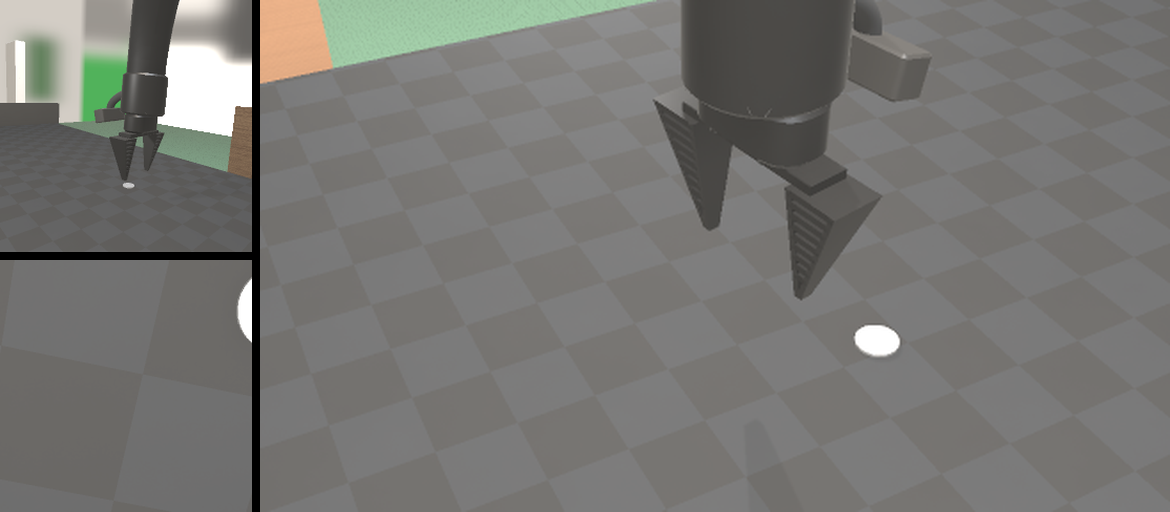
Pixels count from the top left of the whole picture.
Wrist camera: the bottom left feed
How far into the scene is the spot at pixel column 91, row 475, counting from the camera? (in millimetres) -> 144 millimetres.
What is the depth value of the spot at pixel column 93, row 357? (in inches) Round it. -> 5 inches.
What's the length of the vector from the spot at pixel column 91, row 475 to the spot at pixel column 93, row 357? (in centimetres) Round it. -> 4 centimetres.
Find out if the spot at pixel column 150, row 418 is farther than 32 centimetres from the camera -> No.
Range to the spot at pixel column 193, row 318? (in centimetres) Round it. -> 13 centimetres.
